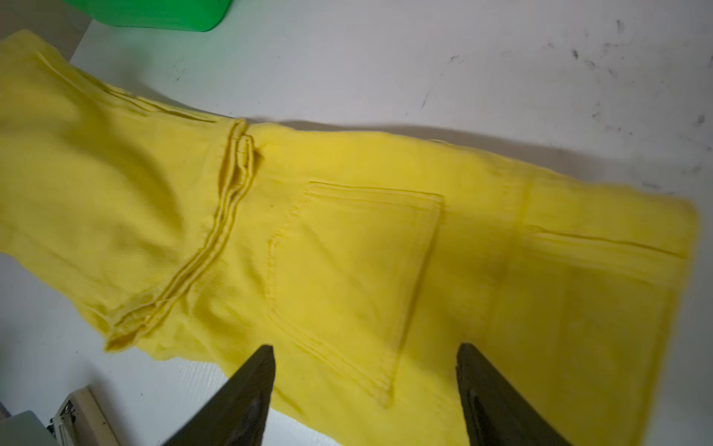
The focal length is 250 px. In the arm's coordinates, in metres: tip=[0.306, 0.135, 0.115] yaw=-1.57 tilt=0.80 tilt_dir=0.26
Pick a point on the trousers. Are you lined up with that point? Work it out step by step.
Trousers: pixel (347, 251)
Where the gripper would land if it went straight down: (391, 333)
Error right in the image: about -0.029 m
Error up in the image: about 0.051 m
Image right, in the arm's axes = (cos(yaw), sin(yaw)) = (cos(-1.57), sin(-1.57)) = (0.001, -1.000)
Image up, in the arm's axes = (-sin(yaw), cos(yaw)) = (1.000, 0.001)
Move = error right * image right + error up * image up = -0.029 * (0.001, -1.000) + 0.051 * (1.000, 0.001) = (0.051, 0.029) m
New position = tip + move = (0.306, 0.135) + (0.051, 0.029) = (0.357, 0.164) m
Distance to move = sqrt(0.051^2 + 0.029^2) = 0.059 m
Lined up (within 0.02 m)? 0.059 >= 0.02, so no
